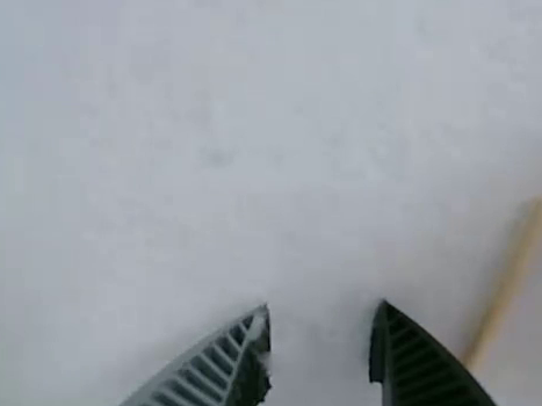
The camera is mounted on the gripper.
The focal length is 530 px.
The picture puts the chopstick at pixel (508, 277) at a depth of 133 mm.
The distance of the chopstick at pixel (508, 277) from pixel (316, 370) is about 57 mm.
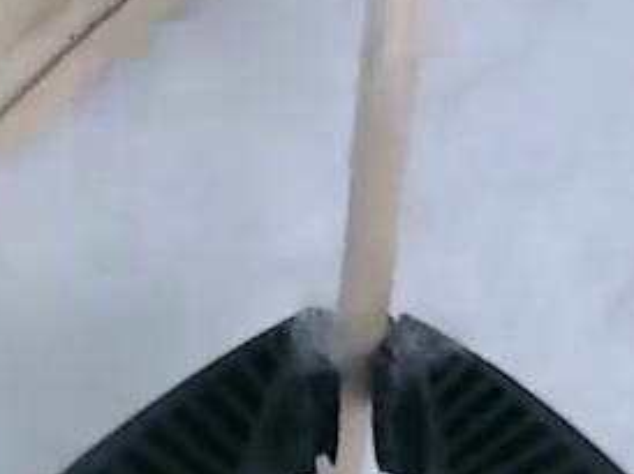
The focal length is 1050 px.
The picture puts pixel (461, 151) at a depth of 197 mm.
The distance of pixel (436, 248) from pixel (17, 276) is about 87 mm.
